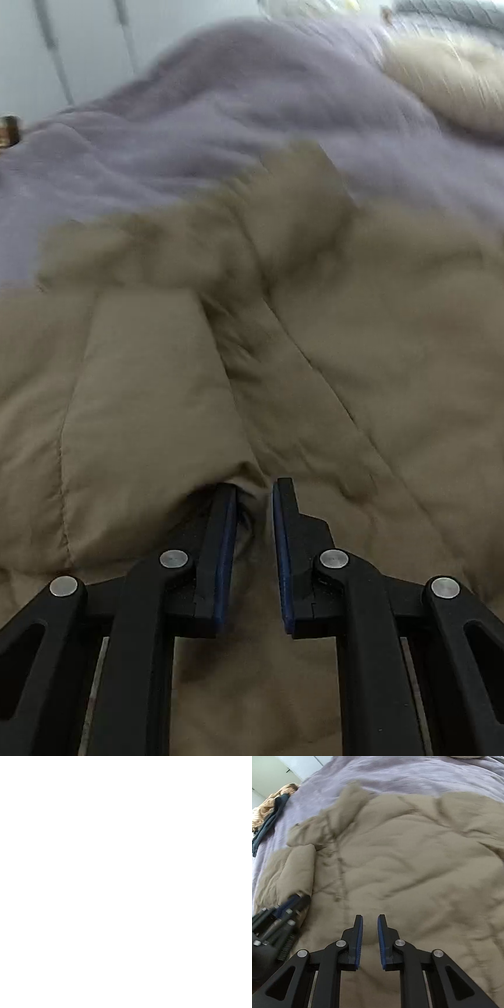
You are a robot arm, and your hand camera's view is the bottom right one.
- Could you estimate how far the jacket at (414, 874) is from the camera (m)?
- It's roughly 0.163 m from the lens.
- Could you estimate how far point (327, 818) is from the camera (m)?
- It's roughly 0.243 m from the lens.
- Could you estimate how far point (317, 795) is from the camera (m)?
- It's roughly 0.453 m from the lens.
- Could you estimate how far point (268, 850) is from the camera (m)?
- It's roughly 0.463 m from the lens.
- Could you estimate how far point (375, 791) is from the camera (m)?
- It's roughly 0.298 m from the lens.
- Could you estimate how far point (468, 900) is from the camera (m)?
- It's roughly 0.123 m from the lens.
